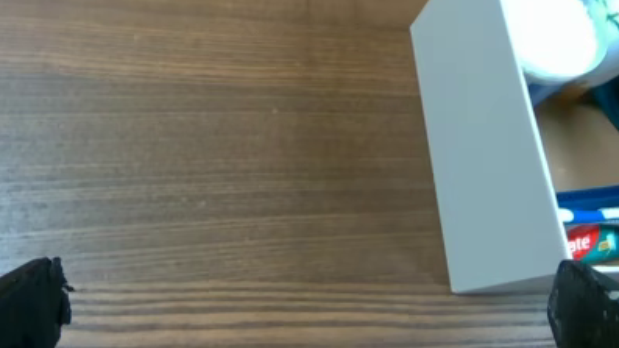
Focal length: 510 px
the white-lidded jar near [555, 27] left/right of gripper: right
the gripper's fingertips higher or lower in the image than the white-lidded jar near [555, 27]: lower
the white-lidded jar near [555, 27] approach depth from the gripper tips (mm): 207
